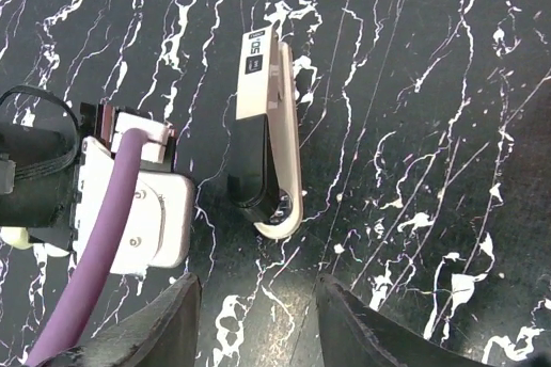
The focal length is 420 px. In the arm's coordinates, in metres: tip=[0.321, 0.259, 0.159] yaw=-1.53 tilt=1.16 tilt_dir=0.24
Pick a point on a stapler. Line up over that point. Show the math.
Stapler: at (264, 163)
Going straight down, the gripper lands at: (353, 310)
Error right in the picture ≈ -0.036 m
Error up in the picture ≈ 0.086 m
Picture right, in the arm's axes = (cos(yaw), sin(yaw)) = (cos(-1.53), sin(-1.53)) = (0.041, -0.999)
Picture up, in the arm's axes = (-sin(yaw), cos(yaw)) = (0.999, 0.041)
Move = error right * picture right + error up * picture up = -0.036 * (0.041, -0.999) + 0.086 * (0.999, 0.041) = (0.084, 0.039) m
Target = tip + move = (0.321, 0.259) + (0.084, 0.039) = (0.405, 0.298) m
Distance to move = sqrt(0.084^2 + 0.039^2) = 0.093 m
Already lined up (within 0.02 m)? 0.093 >= 0.02, so no
